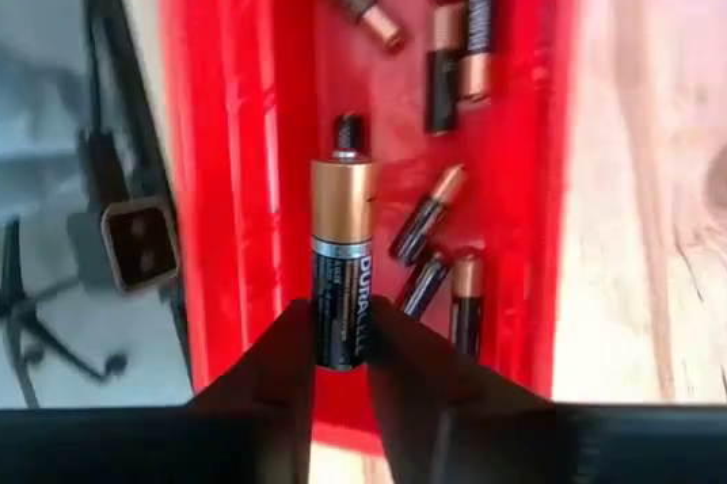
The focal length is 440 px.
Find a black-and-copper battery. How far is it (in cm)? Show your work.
Pixel: (421, 225)
Edge pixels: (399, 260), (460, 164)
Size in pixels = √((460 − 399)² + (260 − 164)²) = 114 px
Physical size ≈ 5.0 cm
Depth = focal length × physical size / size in pixels = 440 × 5.0 / 114 = 19.3 cm
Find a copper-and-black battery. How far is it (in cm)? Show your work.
Pixel: (342, 172)
Edge pixels: (312, 242), (370, 242)
Size in pixels = 370 − 312 = 58 px
Physical size ≈ 1.2 cm
Depth = focal length × physical size / size in pixels = 440 × 1.2 / 58 = 9.1 cm
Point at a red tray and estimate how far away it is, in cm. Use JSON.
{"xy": [305, 57], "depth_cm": 20.0}
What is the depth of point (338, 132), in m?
0.208
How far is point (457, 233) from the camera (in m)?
0.199
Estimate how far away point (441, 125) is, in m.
0.188
